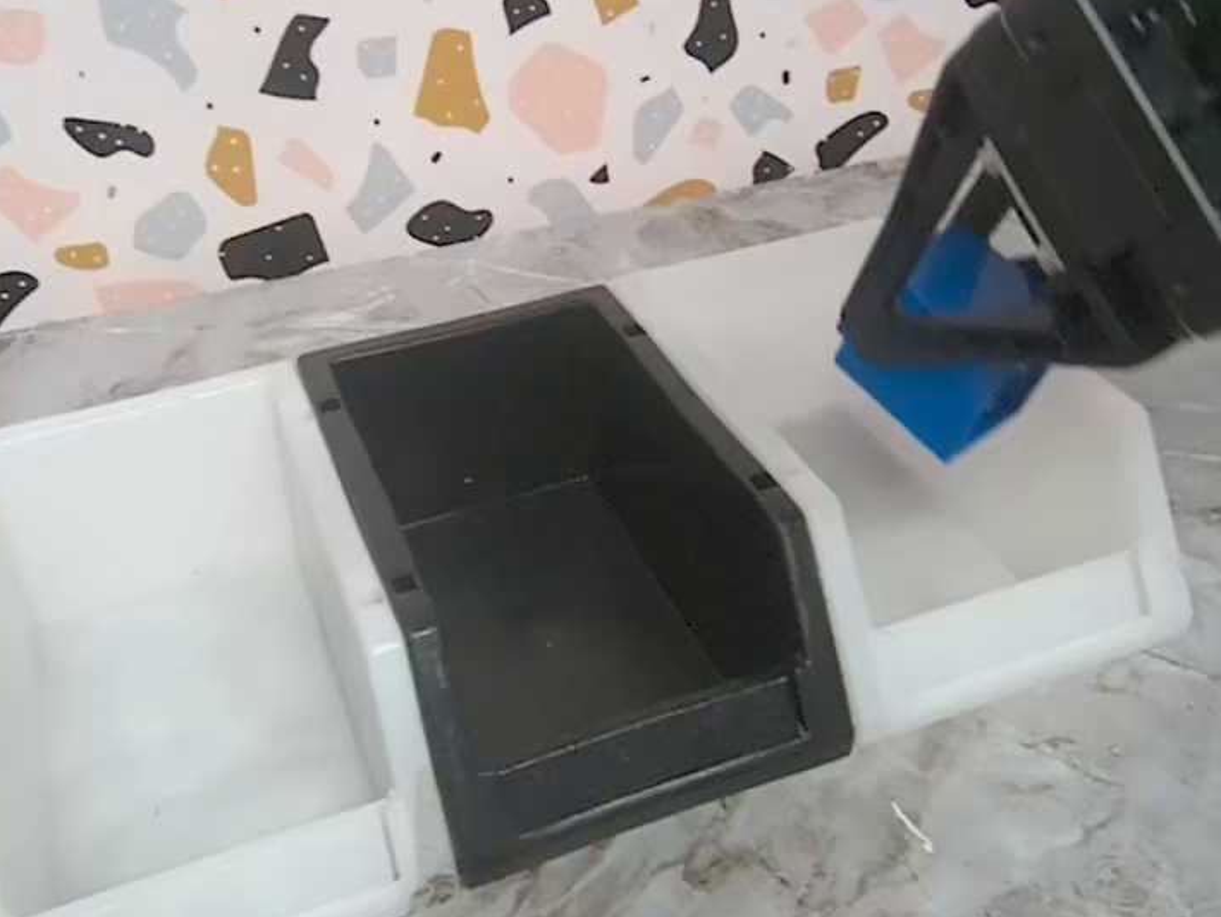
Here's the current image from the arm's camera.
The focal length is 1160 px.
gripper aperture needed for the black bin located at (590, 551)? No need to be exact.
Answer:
0.12 meters
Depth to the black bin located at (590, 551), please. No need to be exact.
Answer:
0.44 meters
